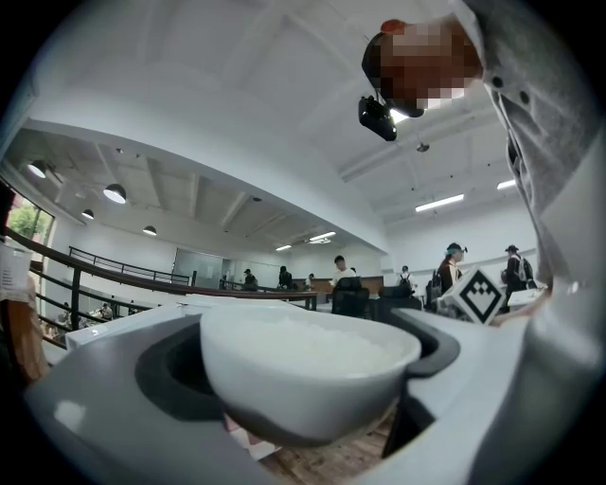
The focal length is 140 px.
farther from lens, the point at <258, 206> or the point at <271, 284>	The point at <271, 284>
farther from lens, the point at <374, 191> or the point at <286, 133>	The point at <374, 191>
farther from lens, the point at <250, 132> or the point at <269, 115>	The point at <269, 115>
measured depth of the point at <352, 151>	2.58 m
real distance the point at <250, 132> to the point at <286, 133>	0.74 m
